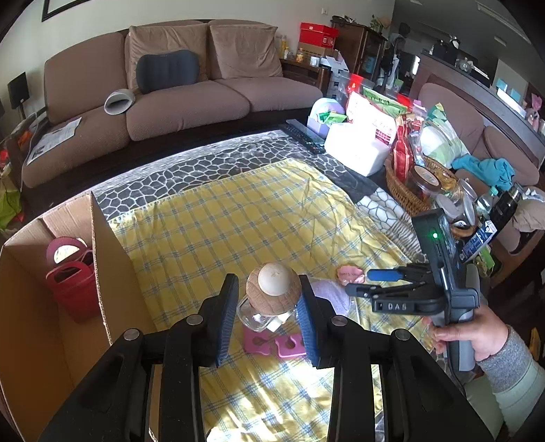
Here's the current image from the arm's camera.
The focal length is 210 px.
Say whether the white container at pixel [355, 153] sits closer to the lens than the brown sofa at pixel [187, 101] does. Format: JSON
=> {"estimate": true}
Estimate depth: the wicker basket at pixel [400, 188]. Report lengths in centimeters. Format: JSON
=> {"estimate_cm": 44.1}
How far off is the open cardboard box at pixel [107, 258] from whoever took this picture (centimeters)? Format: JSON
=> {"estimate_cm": 17.1}
